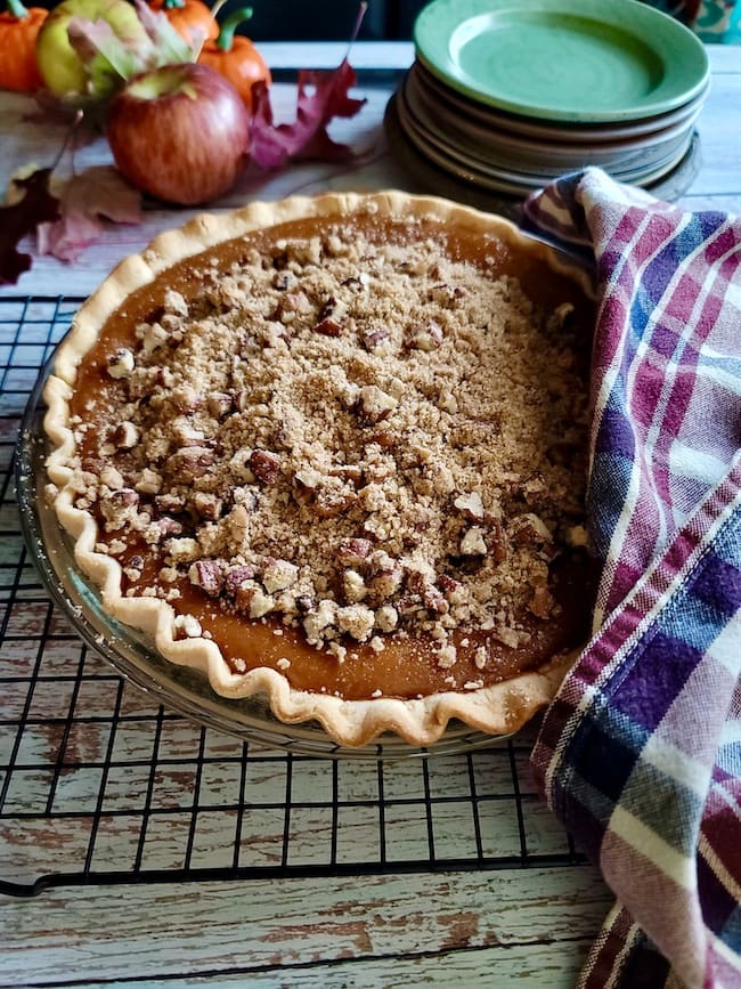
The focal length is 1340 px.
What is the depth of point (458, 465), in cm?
56.3
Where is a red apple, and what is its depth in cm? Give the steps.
Location: (179, 132)
Edges: (120, 91), (238, 173)
Size in the image = √((238 - 120)² + (173 - 91)²) = 144 px
Real size ≈ 7.8 cm
Distance from the camera = focal length · real size / size in the image = 1340 · 7.8 / 144 = 72.6 cm
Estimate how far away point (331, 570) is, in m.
0.544
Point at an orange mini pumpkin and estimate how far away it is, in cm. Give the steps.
Location: (236, 57)
Edges: (224, 22), (251, 108)
Size in the image = √((251 - 224)² + (108 - 22)²) = 90 px
Real size ≈ 5.3 cm
Distance from the camera = focal length · real size / size in the image = 1340 · 5.3 / 90 = 78.9 cm
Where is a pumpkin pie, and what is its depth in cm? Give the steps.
Location: (336, 461)
Edges: (113, 274), (573, 653)
Size in the image = √((573 - 113)² + (653 - 274)²) = 596 px
Real size ≈ 25.1 cm
Distance from the camera = focal length · real size / size in the image = 1340 · 25.1 / 596 = 56.4 cm
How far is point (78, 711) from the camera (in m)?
0.566
